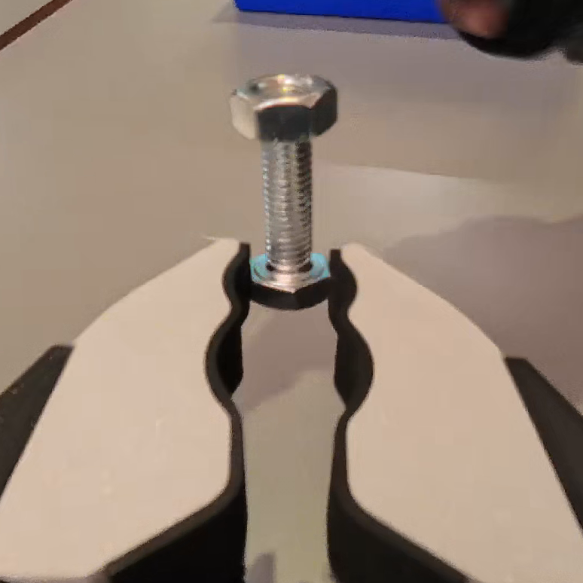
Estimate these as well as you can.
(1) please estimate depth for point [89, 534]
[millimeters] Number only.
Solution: 67
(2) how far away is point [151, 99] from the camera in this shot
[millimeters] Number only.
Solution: 423
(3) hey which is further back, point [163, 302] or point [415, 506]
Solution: point [163, 302]
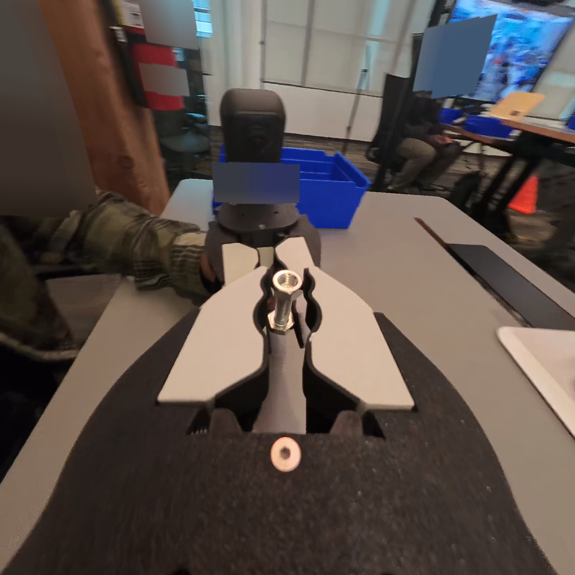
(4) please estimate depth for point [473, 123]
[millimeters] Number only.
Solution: 1930
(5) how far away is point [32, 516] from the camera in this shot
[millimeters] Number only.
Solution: 169
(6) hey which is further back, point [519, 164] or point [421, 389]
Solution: point [519, 164]
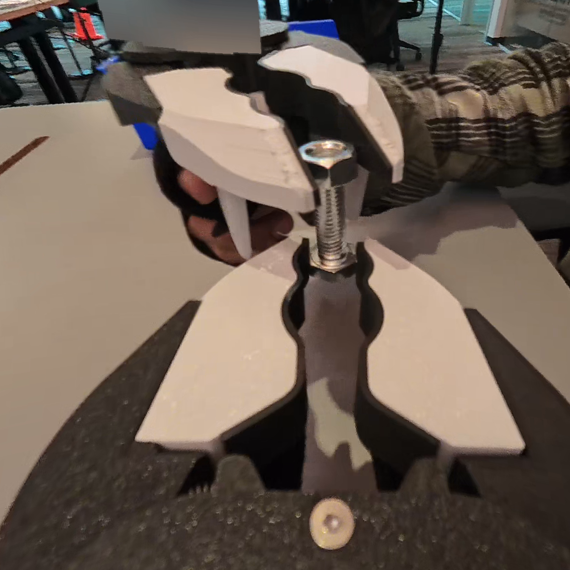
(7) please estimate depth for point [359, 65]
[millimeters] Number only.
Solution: 126
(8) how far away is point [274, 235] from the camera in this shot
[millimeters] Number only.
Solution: 192
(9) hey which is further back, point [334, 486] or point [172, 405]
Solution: point [334, 486]
